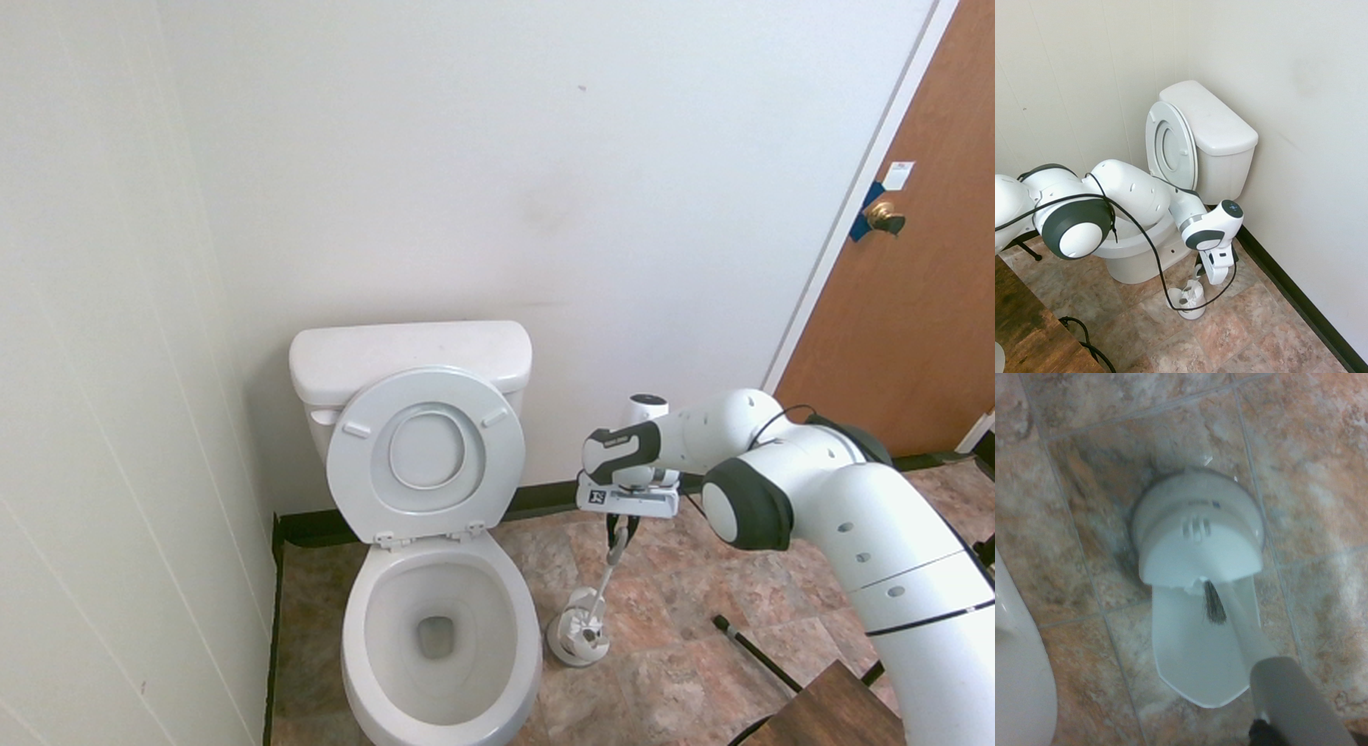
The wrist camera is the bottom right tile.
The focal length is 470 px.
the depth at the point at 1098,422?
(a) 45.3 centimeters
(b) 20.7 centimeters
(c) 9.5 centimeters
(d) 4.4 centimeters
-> (a)
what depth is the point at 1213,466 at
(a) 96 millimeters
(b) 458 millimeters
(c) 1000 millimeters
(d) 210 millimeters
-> (b)
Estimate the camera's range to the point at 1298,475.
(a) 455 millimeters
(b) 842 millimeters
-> (a)
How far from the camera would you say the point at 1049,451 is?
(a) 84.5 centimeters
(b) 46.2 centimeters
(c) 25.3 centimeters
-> (b)
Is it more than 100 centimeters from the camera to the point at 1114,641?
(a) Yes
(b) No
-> (b)
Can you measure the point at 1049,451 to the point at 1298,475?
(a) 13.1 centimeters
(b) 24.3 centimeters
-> (b)
